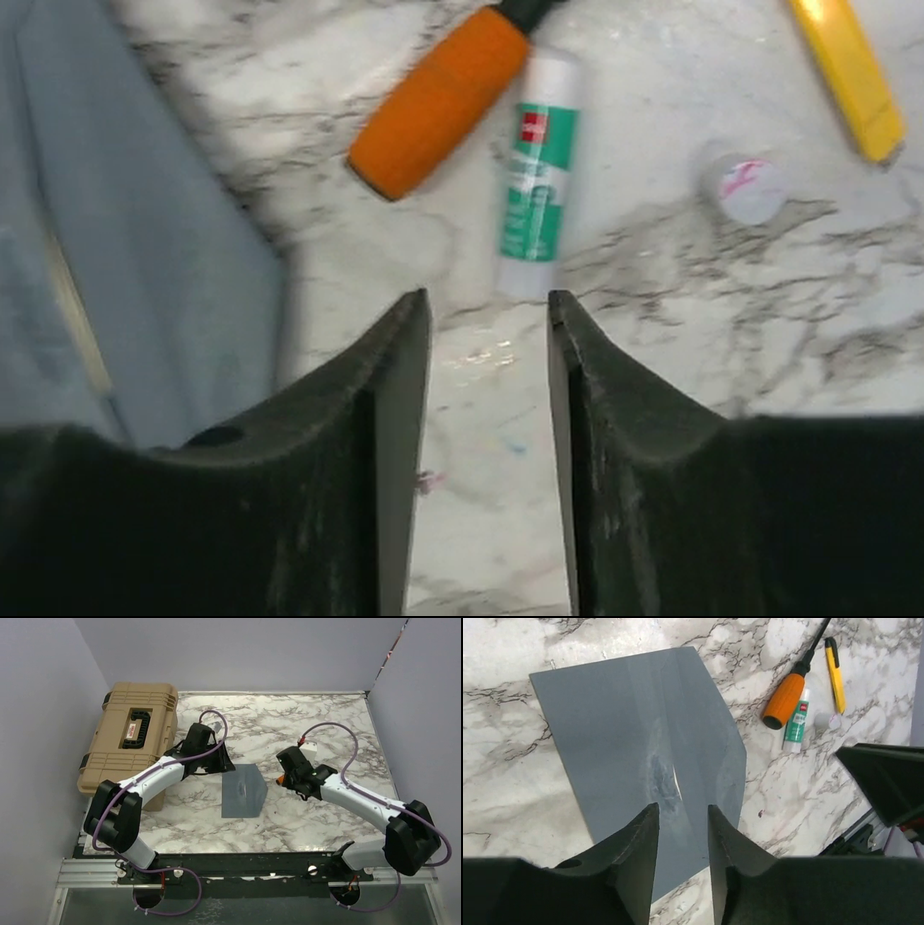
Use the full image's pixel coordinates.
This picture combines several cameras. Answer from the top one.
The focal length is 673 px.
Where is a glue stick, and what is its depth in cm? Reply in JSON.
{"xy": [540, 172], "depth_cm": 20.3}
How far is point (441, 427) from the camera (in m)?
0.238
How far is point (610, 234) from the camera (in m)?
0.224
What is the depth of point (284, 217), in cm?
22.8
